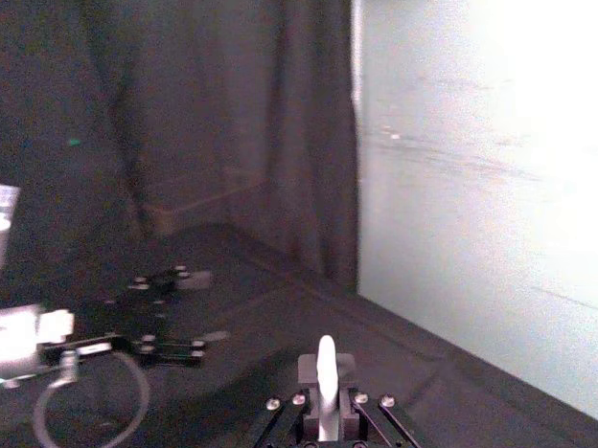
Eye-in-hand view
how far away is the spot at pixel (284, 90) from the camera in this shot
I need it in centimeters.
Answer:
79.9
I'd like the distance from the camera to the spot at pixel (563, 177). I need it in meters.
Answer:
0.585
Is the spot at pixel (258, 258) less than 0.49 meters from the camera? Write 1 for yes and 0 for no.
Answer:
0
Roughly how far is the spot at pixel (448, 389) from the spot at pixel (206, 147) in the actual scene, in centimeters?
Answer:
63.4
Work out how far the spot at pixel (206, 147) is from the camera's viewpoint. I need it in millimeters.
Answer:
801
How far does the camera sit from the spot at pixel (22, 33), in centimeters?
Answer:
57.8
